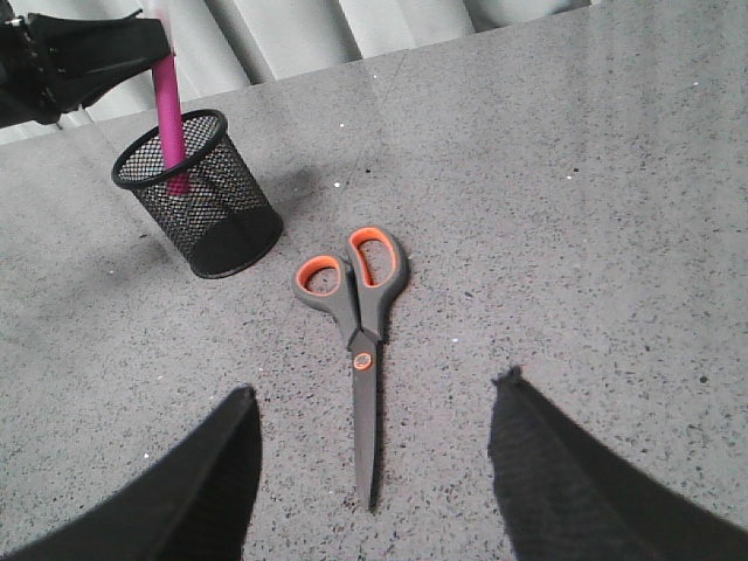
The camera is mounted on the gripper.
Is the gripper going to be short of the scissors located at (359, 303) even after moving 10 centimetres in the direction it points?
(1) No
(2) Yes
2
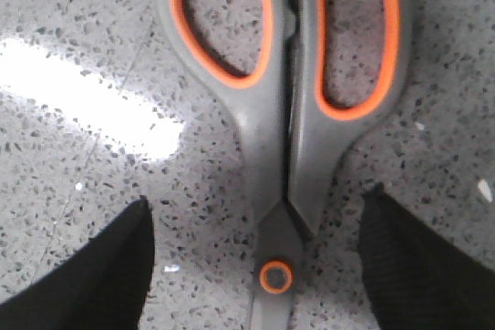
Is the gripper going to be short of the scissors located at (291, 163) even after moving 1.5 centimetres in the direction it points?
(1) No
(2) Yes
2
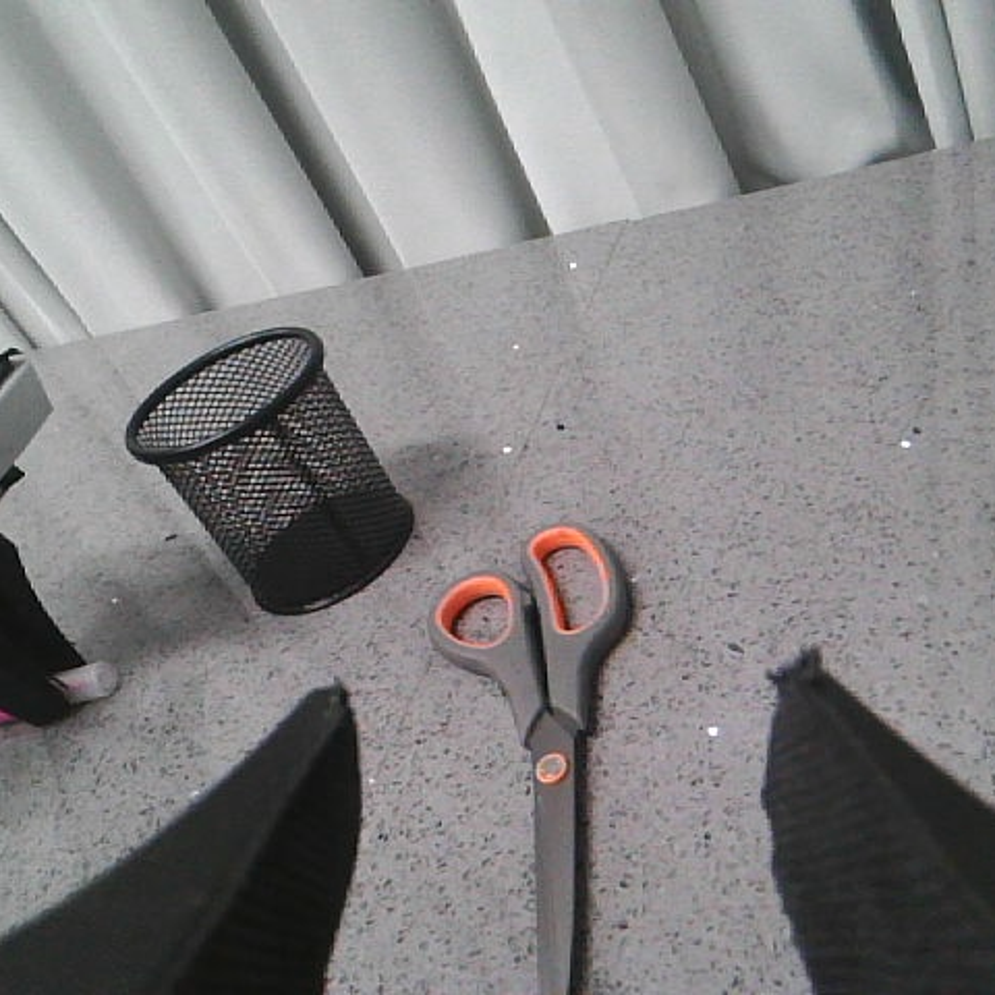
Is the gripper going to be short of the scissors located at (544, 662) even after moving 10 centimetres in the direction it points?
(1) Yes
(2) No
1
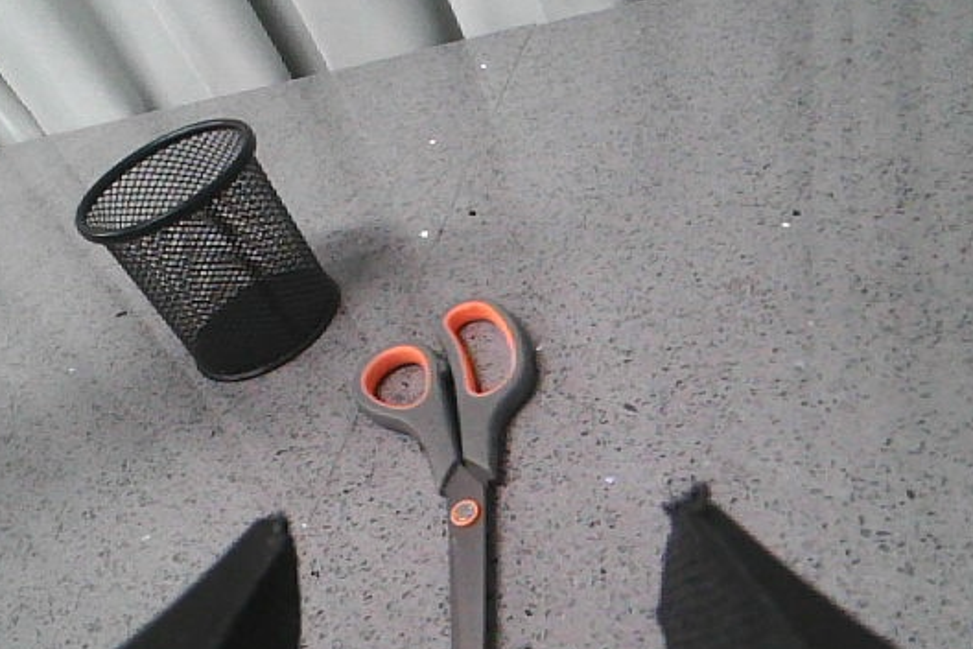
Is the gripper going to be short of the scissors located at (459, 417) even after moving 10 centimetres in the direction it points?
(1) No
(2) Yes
2
